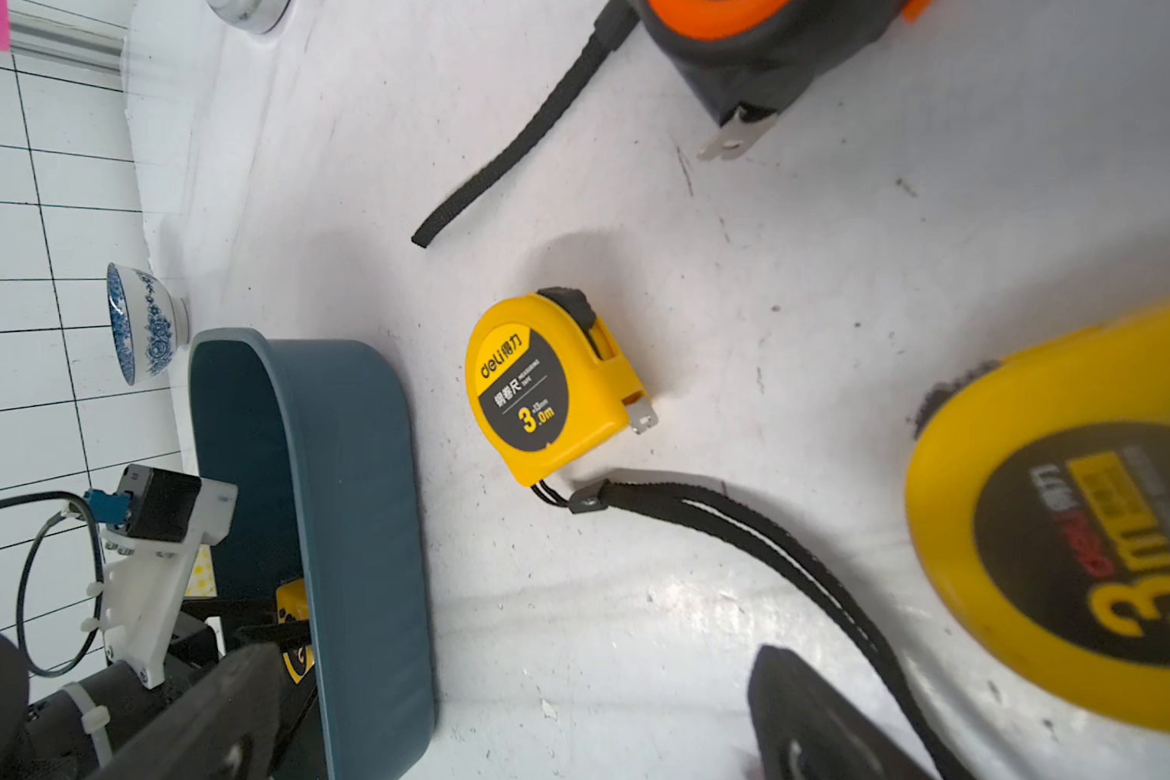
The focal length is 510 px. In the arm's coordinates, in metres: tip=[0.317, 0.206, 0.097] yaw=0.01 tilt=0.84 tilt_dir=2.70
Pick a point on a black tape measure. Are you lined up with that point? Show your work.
Black tape measure: at (761, 2)
Where the gripper would land if lowered vertically: (714, 539)
Offset right in the image ~ 0.021 m
Offset up in the image ~ 0.115 m
Image right, in the arm's axes = (cos(yaw), sin(yaw)) = (cos(0.01), sin(0.01)) = (1.000, 0.010)
Image up, in the arm's axes = (-sin(yaw), cos(yaw)) = (-0.010, 1.000)
Move = offset right * image right + offset up * image up = 0.021 * (1.000, 0.010) + 0.115 * (-0.010, 1.000) = (0.020, 0.115) m
Target = tip + move = (0.317, 0.206) + (0.020, 0.115) = (0.337, 0.321) m
Length of the move = sqrt(0.020**2 + 0.115**2) = 0.117 m
Lined up (within 0.02 m)? 0.117 >= 0.02, so no
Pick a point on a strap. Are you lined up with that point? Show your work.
Strap: at (521, 145)
Where the gripper would land if lowered vertically: (714, 539)
Offset right in the image ~ -0.073 m
Offset up in the image ~ 0.117 m
Image right, in the arm's axes = (cos(yaw), sin(yaw)) = (cos(0.01), sin(0.01)) = (1.000, 0.010)
Image up, in the arm's axes = (-sin(yaw), cos(yaw)) = (-0.010, 1.000)
Move = offset right * image right + offset up * image up = -0.073 * (1.000, 0.010) + 0.117 * (-0.010, 1.000) = (-0.074, 0.116) m
Target = tip + move = (0.317, 0.206) + (-0.074, 0.116) = (0.243, 0.322) m
Length of the move = sqrt((-0.074)**2 + 0.116**2) = 0.138 m
Lined up (within 0.02 m)? 0.138 >= 0.02, so no
